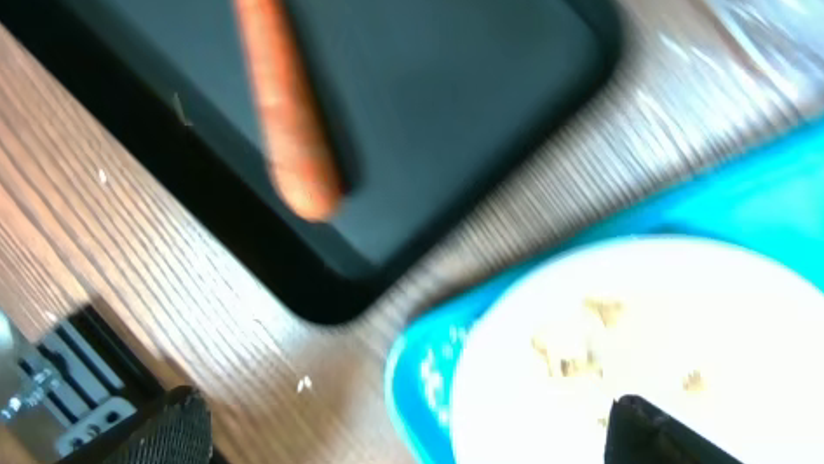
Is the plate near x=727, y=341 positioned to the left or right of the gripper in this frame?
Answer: Right
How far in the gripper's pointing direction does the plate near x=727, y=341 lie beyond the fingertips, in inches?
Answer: ~5.1 in
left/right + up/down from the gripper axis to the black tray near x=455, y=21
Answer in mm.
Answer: Right by 20 mm, up by 40 mm
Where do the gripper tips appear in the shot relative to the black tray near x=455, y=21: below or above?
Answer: Below
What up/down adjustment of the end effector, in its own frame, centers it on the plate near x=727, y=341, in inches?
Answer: Down by 3.4 in
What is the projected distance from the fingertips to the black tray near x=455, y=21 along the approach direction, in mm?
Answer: ~189 mm
